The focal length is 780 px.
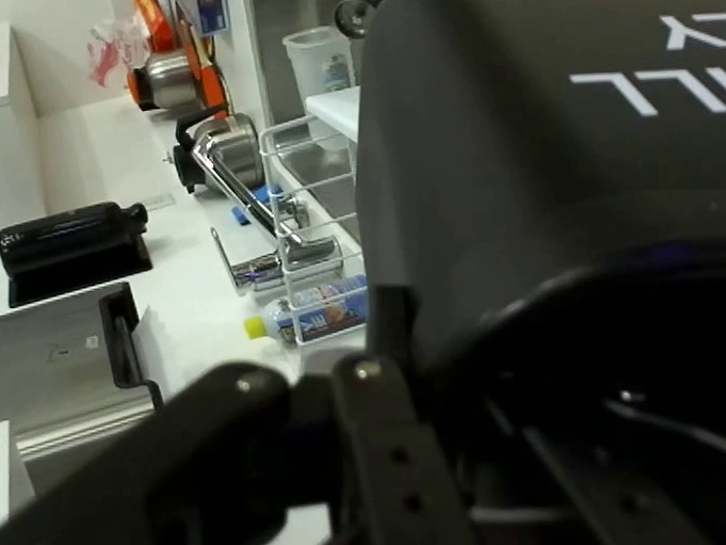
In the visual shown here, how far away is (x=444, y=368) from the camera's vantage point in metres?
0.12

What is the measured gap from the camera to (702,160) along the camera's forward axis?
0.14 metres

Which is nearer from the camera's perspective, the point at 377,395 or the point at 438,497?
the point at 438,497

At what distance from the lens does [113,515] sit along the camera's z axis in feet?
0.30

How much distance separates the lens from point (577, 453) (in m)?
0.11

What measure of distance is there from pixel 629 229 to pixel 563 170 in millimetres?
18

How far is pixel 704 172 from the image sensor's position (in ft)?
0.43

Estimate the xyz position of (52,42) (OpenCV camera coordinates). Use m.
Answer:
(-0.867, -0.647, 2.085)

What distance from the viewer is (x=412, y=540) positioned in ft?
0.28

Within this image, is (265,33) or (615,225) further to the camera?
(265,33)

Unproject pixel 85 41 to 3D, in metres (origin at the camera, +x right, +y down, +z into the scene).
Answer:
(-0.788, -0.660, 2.131)

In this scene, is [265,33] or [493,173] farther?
[265,33]

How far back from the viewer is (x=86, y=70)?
2174 millimetres

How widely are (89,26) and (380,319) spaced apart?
2228mm

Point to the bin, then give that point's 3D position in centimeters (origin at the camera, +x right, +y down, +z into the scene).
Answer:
[634, 153], at (4.4, -2.0, 13.7)

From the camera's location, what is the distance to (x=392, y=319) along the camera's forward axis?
0.14 metres

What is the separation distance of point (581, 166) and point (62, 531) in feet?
0.32

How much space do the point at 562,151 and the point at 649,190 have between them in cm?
1.7
